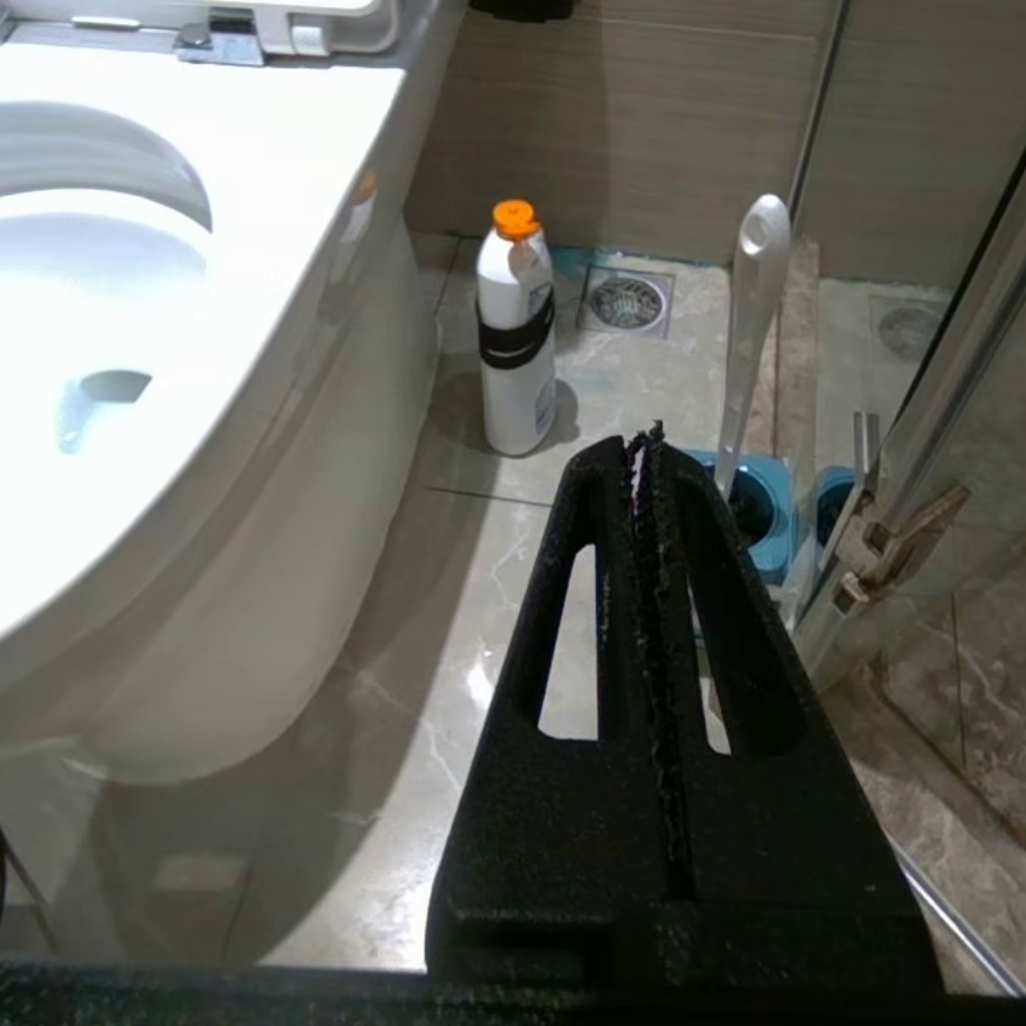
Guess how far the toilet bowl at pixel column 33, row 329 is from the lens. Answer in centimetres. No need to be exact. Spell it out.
sixty-five centimetres
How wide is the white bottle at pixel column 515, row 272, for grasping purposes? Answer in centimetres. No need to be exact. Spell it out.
six centimetres
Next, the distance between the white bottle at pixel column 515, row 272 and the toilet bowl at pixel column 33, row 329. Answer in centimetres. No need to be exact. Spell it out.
thirty-five centimetres
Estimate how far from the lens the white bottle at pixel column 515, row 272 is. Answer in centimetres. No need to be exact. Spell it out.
seventy-three centimetres
